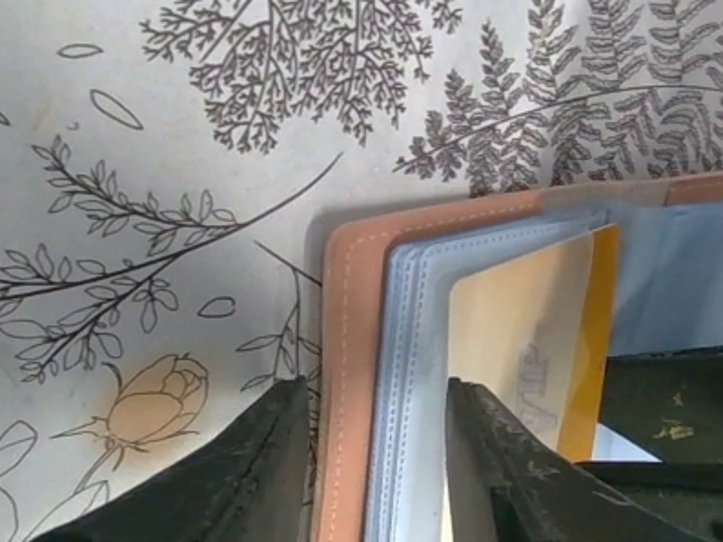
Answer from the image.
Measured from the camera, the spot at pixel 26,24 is 11 centimeters away.
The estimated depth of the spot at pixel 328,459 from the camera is 16 centimeters.
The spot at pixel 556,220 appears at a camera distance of 17 centimeters.
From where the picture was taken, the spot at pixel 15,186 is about 11 centimeters away.
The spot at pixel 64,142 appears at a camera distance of 12 centimeters.
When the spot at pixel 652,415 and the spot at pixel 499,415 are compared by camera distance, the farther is the spot at pixel 652,415.
